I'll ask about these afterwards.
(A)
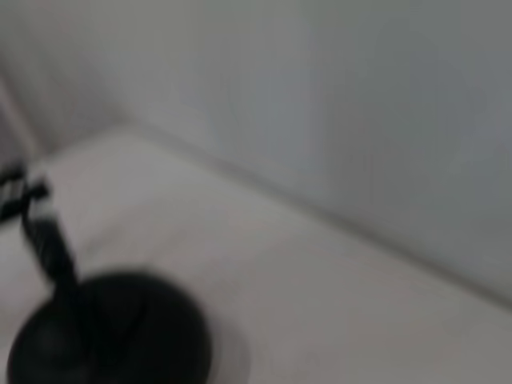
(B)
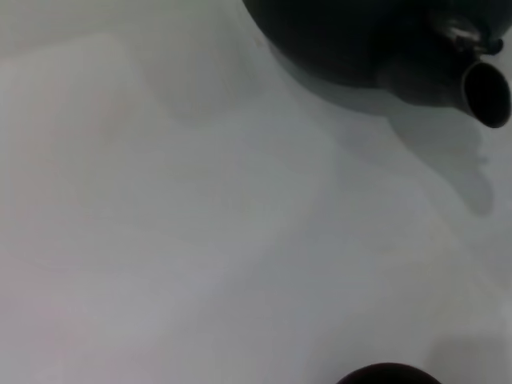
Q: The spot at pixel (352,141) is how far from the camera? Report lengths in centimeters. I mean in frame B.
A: 21.2
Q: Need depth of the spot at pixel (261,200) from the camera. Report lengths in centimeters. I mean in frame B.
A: 20.4
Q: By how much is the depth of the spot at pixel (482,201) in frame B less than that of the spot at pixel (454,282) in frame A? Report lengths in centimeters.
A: 13.2
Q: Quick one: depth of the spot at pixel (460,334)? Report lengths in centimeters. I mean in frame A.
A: 30.4
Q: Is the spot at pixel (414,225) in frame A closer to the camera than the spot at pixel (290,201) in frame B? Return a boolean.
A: false
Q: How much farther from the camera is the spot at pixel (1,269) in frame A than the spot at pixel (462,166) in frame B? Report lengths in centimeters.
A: 21.5
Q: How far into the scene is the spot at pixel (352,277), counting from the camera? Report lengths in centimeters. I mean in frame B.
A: 19.3
